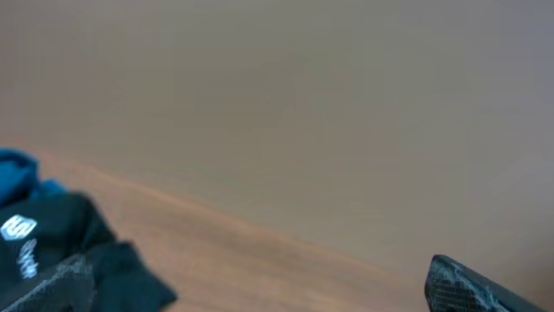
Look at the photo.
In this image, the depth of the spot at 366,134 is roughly 602 mm.
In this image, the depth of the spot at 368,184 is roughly 640 mm.
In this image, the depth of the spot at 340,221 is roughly 667 mm.
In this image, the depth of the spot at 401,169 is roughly 633 mm.
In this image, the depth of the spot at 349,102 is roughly 577 mm.
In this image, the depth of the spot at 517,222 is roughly 696 mm.
